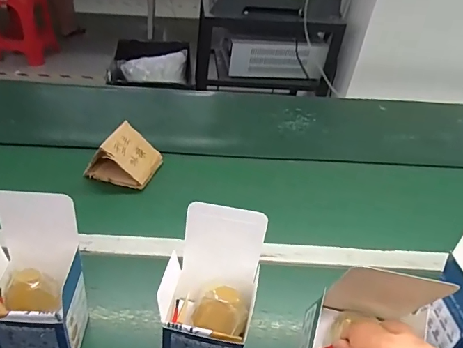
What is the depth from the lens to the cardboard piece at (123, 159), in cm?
75.1
